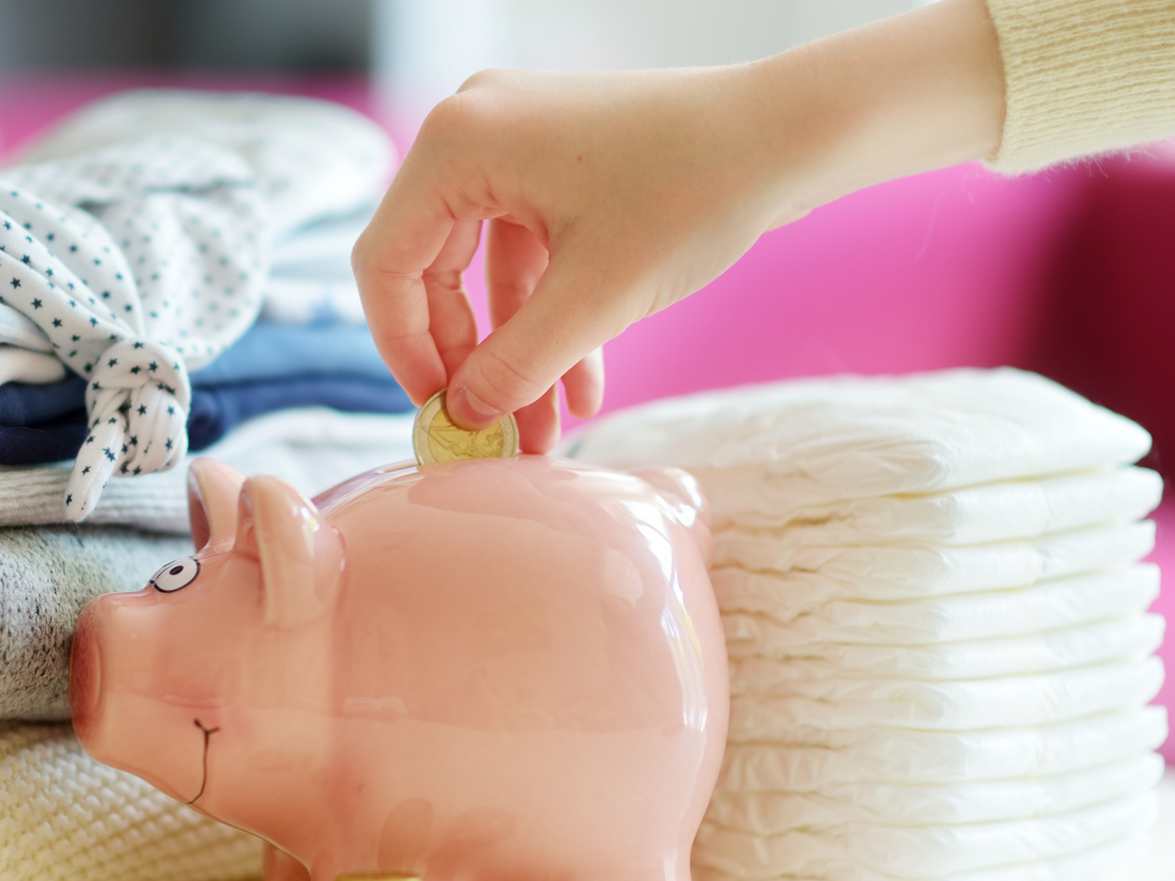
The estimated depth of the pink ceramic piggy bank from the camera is 60.8 cm.
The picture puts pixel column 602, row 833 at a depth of 61.4 cm.
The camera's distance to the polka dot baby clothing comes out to 66.8 cm.
